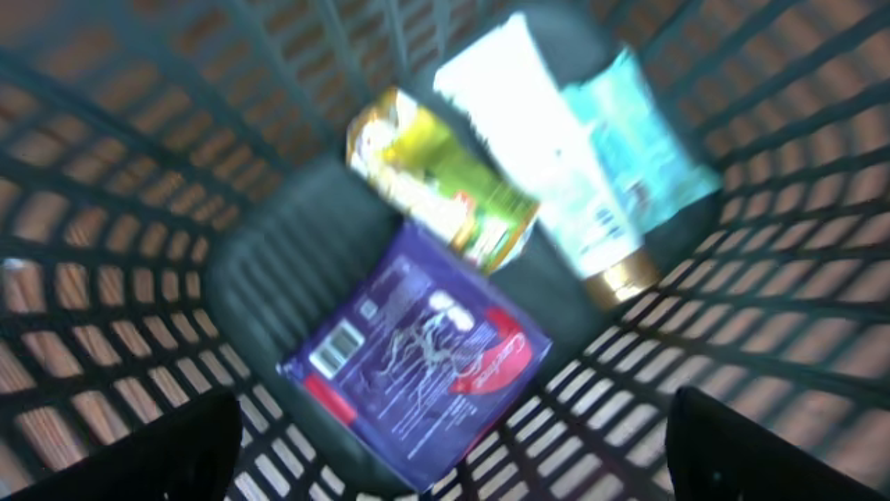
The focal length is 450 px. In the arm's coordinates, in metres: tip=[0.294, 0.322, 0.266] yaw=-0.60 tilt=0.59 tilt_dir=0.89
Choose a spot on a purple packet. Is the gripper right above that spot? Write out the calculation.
Purple packet: pixel (419, 362)
Where the gripper would land: (429, 347)
Gap right in the image ≈ -0.005 m
Gap up in the image ≈ -0.010 m
Image right, in the arm's axes = (cos(yaw), sin(yaw)) = (cos(-0.60), sin(-0.60)) = (0.825, -0.565)
Image up, in the arm's axes = (-sin(yaw), cos(yaw)) = (0.565, 0.825)
Move = gap right · image right + gap up · image up = -0.005 · (0.825, -0.565) + (-0.010) · (0.565, 0.825) = (-0.010, -0.005) m
Goal = tip + move = (0.294, 0.322) + (-0.010, -0.005) = (0.284, 0.317) m
Distance to move = √((-0.010)² + (-0.005)²) = 0.011 m
Lined up (within 0.02 m)? 0.011 < 0.02, so yes
